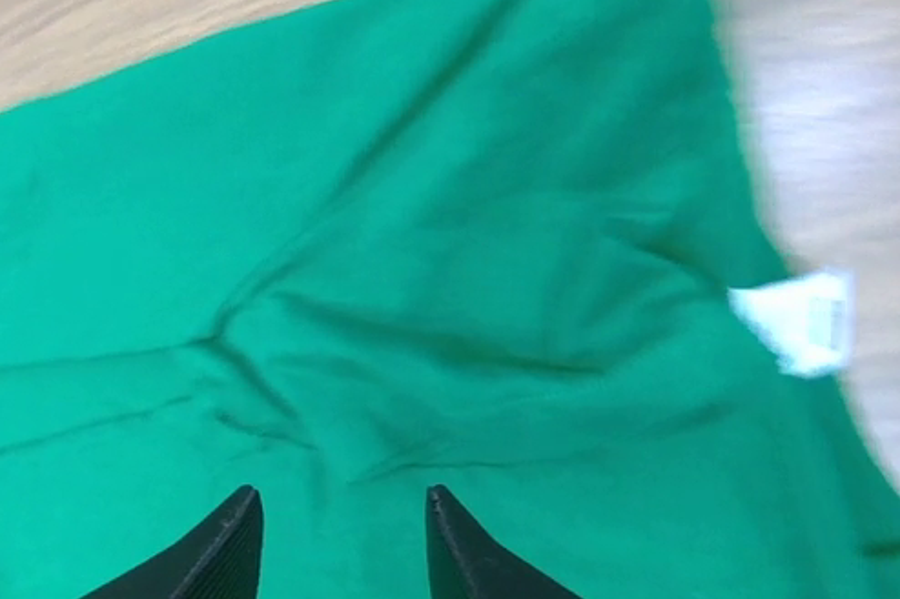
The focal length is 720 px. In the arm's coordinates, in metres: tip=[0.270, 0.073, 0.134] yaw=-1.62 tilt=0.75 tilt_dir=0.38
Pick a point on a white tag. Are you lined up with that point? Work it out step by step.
White tag: at (798, 315)
Spot straight below the gripper: (468, 401)
Offset right in the picture ≈ 0.101 m
Offset up in the picture ≈ 0.032 m
Picture right, in the arm's axes = (cos(yaw), sin(yaw)) = (cos(-1.62), sin(-1.62)) = (-0.049, -0.999)
Picture up, in the arm's axes = (-sin(yaw), cos(yaw)) = (0.999, -0.049)
Move = offset right * picture right + offset up * picture up = 0.101 * (-0.049, -0.999) + 0.032 * (0.999, -0.049) = (0.027, -0.102) m
Goal = tip + move = (0.270, 0.073) + (0.027, -0.102) = (0.297, -0.029) m
Length of the move = sqrt(0.027^2 + (-0.102)^2) = 0.106 m
Lined up (within 0.02 m)? 0.106 >= 0.02, so no
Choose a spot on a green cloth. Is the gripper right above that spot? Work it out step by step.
Green cloth: at (374, 246)
Spot straight below the gripper: (468, 401)
Offset right in the picture ≈ -0.032 m
Offset up in the picture ≈ 0.054 m
Picture right, in the arm's axes = (cos(yaw), sin(yaw)) = (cos(-1.62), sin(-1.62)) = (-0.049, -0.999)
Picture up, in the arm's axes = (-sin(yaw), cos(yaw)) = (0.999, -0.049)
Move = offset right * picture right + offset up * picture up = -0.032 * (-0.049, -0.999) + 0.054 * (0.999, -0.049) = (0.056, 0.029) m
Goal = tip + move = (0.270, 0.073) + (0.056, 0.029) = (0.326, 0.102) m
Length of the move = sqrt(0.056^2 + 0.029^2) = 0.063 m
Lined up (within 0.02 m)? 0.063 >= 0.02, so no
